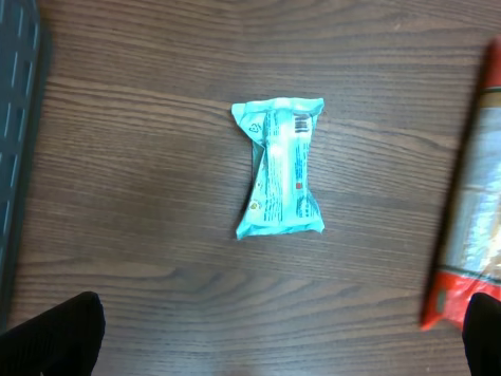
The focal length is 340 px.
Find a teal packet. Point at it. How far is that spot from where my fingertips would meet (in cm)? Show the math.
Where the fingertips would meet: at (275, 312), depth ≈ 9.5 cm
Teal packet: at (278, 120), depth ≈ 30.3 cm
Forward = object depth - fingertip depth = 30.3 - 9.5 = 20.8 cm
Right of the fingertips ≈ 0.1 cm
Down from the fingertips ≈ -9.5 cm
Straight-line distance = sqrt(forward^2 + right^2 + down^2) = sqrt(20.8^2 + 0.1^2 + (-9.5)^2) = 22.9 cm
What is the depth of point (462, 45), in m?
0.357
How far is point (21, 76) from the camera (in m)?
0.271
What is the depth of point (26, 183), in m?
0.308
